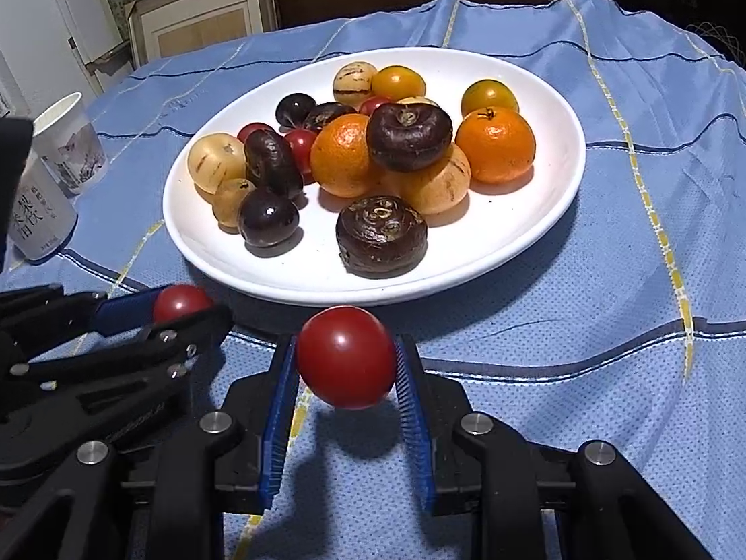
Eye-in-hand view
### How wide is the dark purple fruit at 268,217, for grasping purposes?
1.2 inches

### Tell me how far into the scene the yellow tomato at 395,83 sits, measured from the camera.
10.7 inches

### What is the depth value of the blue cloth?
6.4 inches

